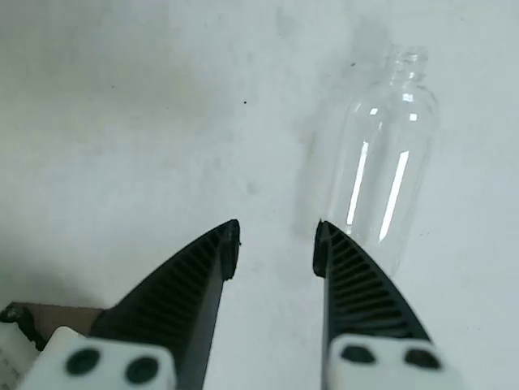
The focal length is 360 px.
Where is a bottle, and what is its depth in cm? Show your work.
Location: (392, 121)
Edge pixels: (340, 143), (425, 166)
Apparent size = √((425 - 340)² + (166 - 143)²) = 88 px
Real size ≈ 5.0 cm
Distance = focal length · real size / apparent size = 360 · 5.0 / 88 = 20.5 cm
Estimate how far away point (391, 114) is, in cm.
19.1
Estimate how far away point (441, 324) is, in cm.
24.0
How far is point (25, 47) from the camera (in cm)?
16.7
